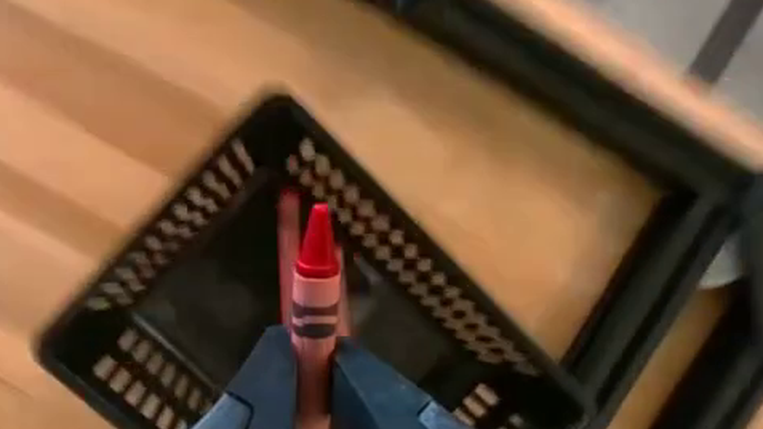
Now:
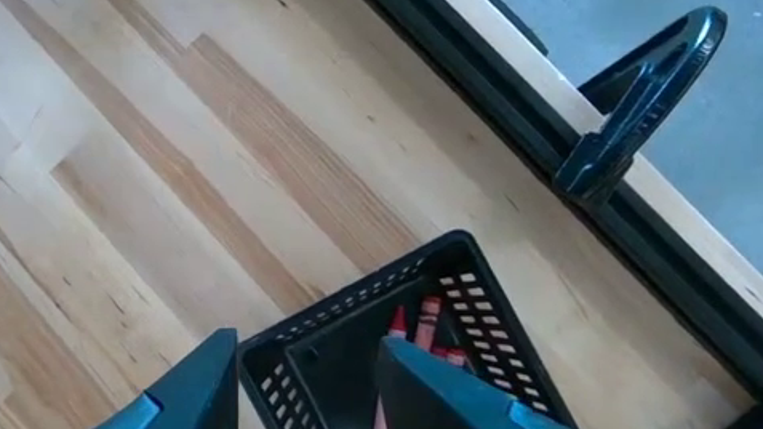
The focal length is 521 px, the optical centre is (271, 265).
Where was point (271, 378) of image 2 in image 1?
[111, 355]
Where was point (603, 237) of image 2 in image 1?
[460, 57]
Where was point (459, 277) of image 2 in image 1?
[301, 156]
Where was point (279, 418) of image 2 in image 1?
[128, 408]
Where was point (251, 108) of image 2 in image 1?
out of view
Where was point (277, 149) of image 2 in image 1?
[32, 66]
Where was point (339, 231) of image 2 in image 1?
[148, 148]
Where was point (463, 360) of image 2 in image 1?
[342, 255]
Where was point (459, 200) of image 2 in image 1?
[281, 62]
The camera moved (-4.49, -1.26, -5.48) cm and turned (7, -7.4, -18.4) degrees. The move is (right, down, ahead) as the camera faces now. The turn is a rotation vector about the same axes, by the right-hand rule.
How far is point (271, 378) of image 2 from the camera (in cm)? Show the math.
In image 1: (111, 355)
Lens distortion: small
Without the rotation = (111, 355) rotated by (-7, 7.4, 18.4) degrees = (149, 372)
Disparity in x = 149 - 271 = -122 px
Pixels from centre = 149 - 271 = -122 px
Depth = (focal length · move right - pixels from centre · move ahead) / disparity = (521 · (-4.49) - (-122) · (-5.48)) / (-122) = (-2339.29 - 668.56) / (-122) = -3007.85 / (-122) = 24.7 cm
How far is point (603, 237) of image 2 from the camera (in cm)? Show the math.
In image 1: (460, 57)
Lens distortion: small
Without the rotation = (460, 57) rotated by (-7, 7.4, 18.4) degrees = (580, 198)
Disparity in y = 198 - 237 = -39 px
Pixels from centre = 198 - 265 = -67 px
Depth = (focal length · move down - pixels from centre · move ahead) / disparity = (521 · (-1.26) - (-67) · (-5.48)) / (-39) = (-656.46 - 367.16) / (-39) = -1023.62 / (-39) = 26.2 cm
